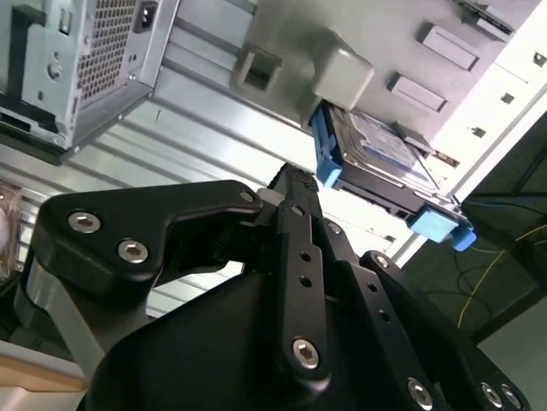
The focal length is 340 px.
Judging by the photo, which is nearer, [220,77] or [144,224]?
[144,224]

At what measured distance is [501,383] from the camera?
8.6 centimetres

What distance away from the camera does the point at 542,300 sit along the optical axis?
5.117 feet

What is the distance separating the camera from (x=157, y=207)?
0.294 ft

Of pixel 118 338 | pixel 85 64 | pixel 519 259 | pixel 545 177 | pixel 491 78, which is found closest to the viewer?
pixel 118 338

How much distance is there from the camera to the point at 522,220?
1336mm

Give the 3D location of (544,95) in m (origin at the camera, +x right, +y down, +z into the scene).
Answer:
(0.272, -0.107, 0.333)

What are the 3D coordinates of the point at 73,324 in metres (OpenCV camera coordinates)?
(-0.041, 0.025, 0.069)

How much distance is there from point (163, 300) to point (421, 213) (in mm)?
414

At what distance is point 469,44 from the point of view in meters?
0.302

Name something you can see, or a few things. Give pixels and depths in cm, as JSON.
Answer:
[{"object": "disk", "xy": [381, 152], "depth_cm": 25.5}]

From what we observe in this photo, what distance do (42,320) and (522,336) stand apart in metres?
2.045

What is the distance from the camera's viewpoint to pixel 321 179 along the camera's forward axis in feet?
0.700

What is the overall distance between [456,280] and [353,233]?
139.1 centimetres

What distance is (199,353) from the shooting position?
0.210ft

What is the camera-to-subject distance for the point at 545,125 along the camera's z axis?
115.0 cm

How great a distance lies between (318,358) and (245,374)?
0.014 metres

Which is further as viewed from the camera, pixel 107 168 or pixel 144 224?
pixel 107 168
